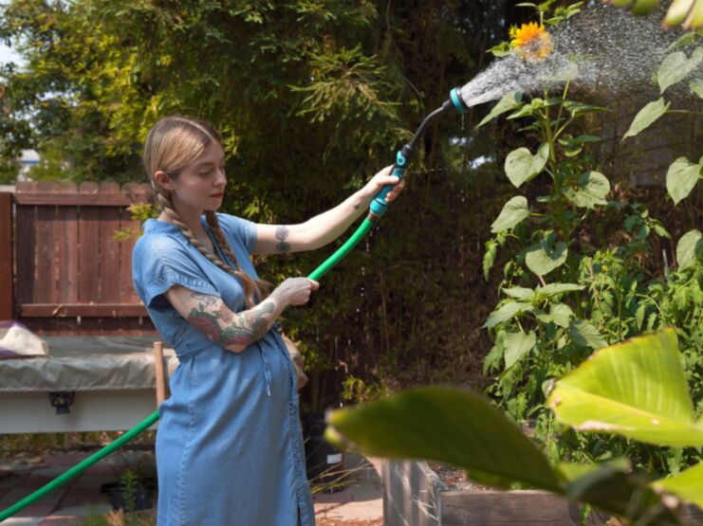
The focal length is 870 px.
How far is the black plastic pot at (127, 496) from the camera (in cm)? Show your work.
Edges: (101, 493), (155, 489)
Physical size ≈ 27.3 cm
Size in pixels = √((155 - 101)² + (493 - 489)²) = 54 px
Distance from the camera = focal length · physical size / size in pixels = 870 · 27.3 / 54 = 439.8 cm
